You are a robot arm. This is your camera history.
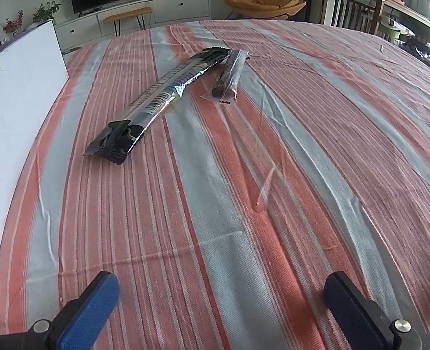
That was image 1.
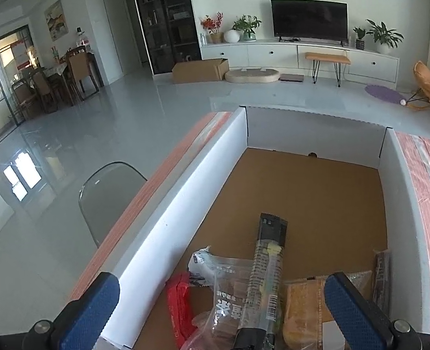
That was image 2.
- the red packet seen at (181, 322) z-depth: 8.5 inches
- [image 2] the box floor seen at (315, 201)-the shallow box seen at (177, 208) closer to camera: the shallow box
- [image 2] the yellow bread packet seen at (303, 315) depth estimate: 7.2 inches
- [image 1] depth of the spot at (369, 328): 2.2 inches
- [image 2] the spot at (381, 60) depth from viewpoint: 79.0 inches
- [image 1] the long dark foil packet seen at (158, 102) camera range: 7.6 inches
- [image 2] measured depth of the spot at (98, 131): 88.2 inches
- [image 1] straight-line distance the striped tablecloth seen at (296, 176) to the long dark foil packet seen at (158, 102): 4.9 inches
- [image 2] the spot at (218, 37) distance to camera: 106.5 inches
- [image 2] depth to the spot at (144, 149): 69.8 inches
